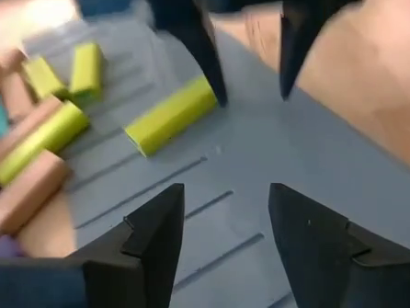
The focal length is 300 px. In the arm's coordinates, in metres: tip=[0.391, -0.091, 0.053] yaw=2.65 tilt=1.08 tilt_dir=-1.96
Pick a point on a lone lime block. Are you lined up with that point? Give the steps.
Lone lime block: pixel (171, 115)
Spot straight below the gripper: (245, 262)
Offset right in the image ≈ -0.044 m
Offset up in the image ≈ 0.105 m
Image right, in the arm's axes = (cos(yaw), sin(yaw)) = (cos(2.65), sin(2.65)) = (-0.882, 0.472)
Image up, in the arm's axes = (-sin(yaw), cos(yaw)) = (-0.472, -0.882)
Move = offset right × image right + offset up × image up = -0.044 × (-0.882, 0.472) + 0.105 × (-0.472, -0.882) = (-0.011, -0.113) m
New position = tip + move = (0.391, -0.091) + (-0.011, -0.113) = (0.380, -0.204) m
Length of the move = √((-0.011)² + (-0.113)²) = 0.114 m
Lined up (within 0.02 m)? 0.114 ≥ 0.02, so no
